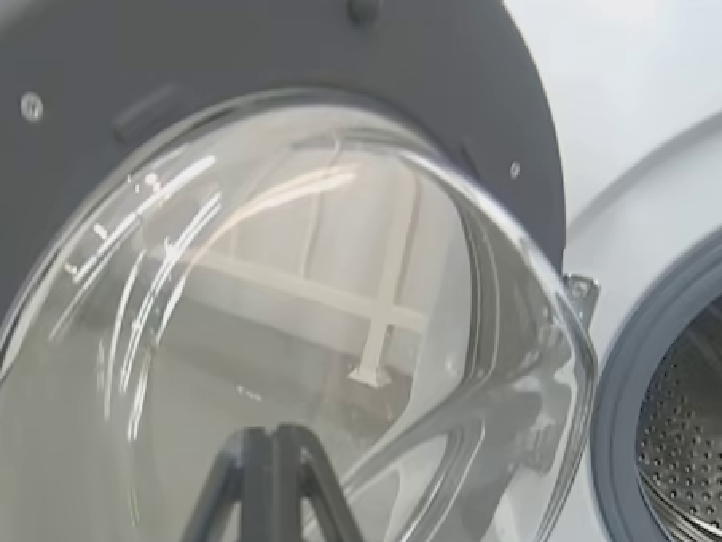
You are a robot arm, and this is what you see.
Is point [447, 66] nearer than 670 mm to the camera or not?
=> yes
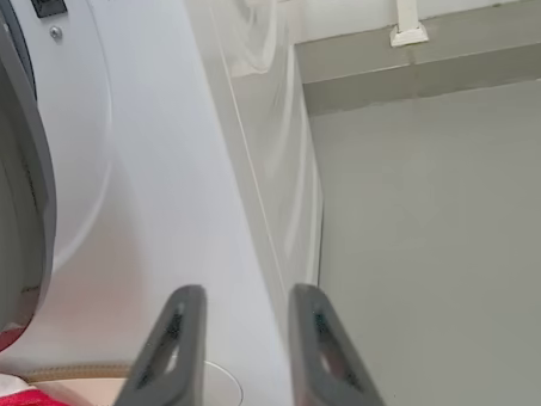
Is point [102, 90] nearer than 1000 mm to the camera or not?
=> yes
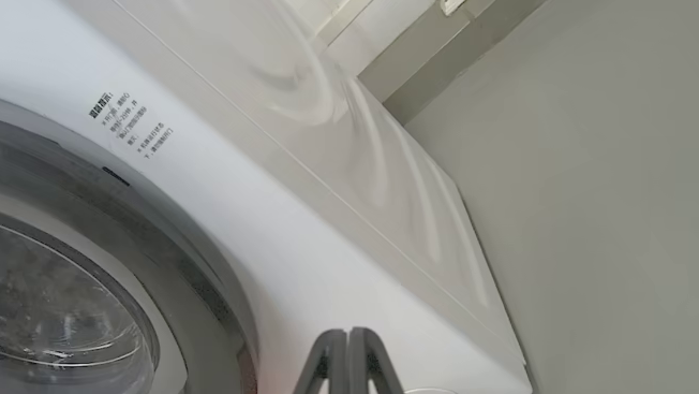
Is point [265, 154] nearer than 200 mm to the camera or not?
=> no
